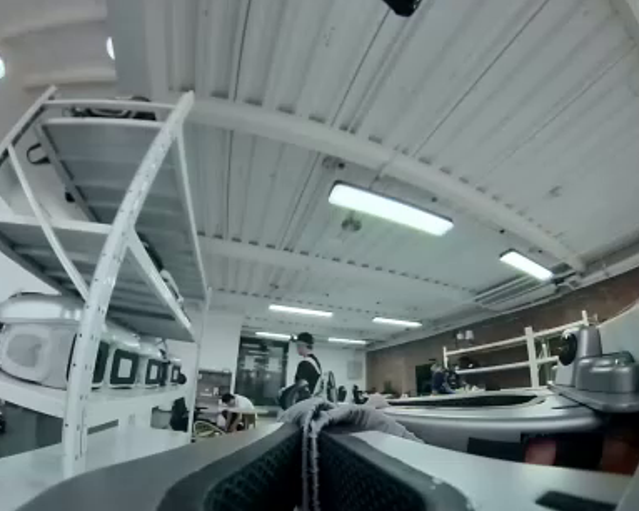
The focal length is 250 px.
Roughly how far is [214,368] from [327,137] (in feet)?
16.518

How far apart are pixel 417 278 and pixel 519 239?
1.666 m

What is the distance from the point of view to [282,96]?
1664mm

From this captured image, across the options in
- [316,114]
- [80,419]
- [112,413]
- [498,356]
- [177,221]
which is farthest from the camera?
[498,356]

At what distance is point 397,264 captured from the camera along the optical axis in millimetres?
3718

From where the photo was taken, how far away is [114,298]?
1.011 metres

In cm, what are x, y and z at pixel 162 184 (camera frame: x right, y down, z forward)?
(-64.1, -31.5, 94.3)

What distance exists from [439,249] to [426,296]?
153.8 centimetres

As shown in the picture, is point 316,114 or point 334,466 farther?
point 316,114

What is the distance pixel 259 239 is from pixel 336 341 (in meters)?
3.160

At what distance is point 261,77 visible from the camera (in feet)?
5.051

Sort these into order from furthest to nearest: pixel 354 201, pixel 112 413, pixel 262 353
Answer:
pixel 262 353
pixel 354 201
pixel 112 413

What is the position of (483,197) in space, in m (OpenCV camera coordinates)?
(1.606, -0.611, 2.298)

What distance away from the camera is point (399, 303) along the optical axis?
4975 millimetres

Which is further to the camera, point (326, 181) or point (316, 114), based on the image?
point (326, 181)

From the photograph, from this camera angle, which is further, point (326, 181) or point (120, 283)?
point (326, 181)

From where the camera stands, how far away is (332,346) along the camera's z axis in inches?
214.21

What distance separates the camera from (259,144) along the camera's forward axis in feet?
6.656

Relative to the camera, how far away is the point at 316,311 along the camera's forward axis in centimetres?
463.2

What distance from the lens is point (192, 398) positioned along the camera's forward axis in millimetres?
1832

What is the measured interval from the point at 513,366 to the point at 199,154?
536.7 centimetres

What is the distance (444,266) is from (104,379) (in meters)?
4.044

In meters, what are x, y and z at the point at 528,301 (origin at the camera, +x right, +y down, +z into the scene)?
(3.922, 0.709, 3.958)
